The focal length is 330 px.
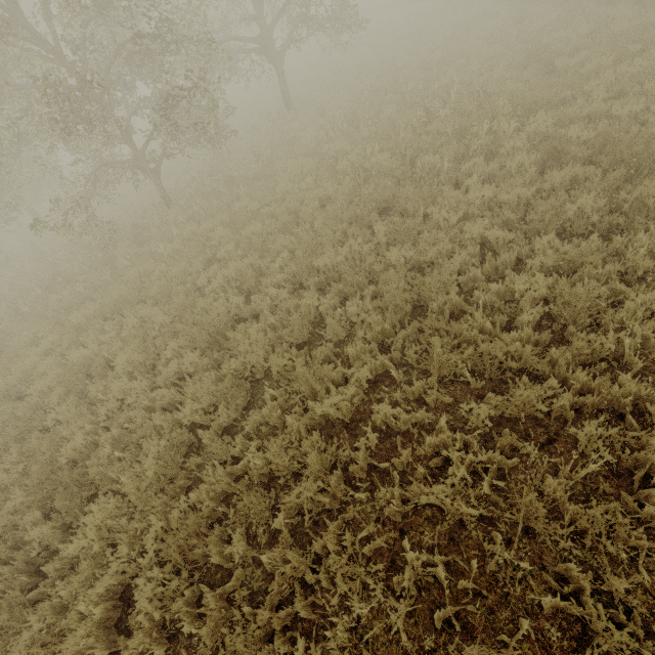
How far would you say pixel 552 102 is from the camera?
7777 mm

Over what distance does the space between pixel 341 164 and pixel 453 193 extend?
155 inches

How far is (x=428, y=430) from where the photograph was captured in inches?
160

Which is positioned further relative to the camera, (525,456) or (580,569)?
(525,456)

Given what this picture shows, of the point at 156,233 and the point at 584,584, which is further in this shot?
the point at 156,233

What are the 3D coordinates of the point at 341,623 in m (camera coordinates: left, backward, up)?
(-0.13, -2.99, -2.71)

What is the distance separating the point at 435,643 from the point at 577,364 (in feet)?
10.1

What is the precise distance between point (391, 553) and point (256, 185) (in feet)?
34.8

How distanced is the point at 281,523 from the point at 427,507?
1609 mm

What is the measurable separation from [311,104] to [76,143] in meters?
12.2

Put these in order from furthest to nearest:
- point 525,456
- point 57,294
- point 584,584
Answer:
1. point 57,294
2. point 525,456
3. point 584,584

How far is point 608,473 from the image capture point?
10.5 feet

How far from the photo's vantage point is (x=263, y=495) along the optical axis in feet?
13.3

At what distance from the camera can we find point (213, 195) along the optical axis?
39.2 ft

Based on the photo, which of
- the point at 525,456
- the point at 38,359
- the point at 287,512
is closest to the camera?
the point at 525,456

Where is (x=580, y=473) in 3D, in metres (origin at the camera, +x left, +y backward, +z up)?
(-2.38, -3.08, -1.37)

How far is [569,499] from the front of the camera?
315 cm

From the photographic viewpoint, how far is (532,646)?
2627 mm

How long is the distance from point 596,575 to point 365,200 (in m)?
7.17

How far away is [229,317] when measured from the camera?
658 cm

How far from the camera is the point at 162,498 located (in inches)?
167

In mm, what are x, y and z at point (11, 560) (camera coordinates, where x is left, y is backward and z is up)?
(4576, -4746, -3374)

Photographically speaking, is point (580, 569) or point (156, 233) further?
point (156, 233)
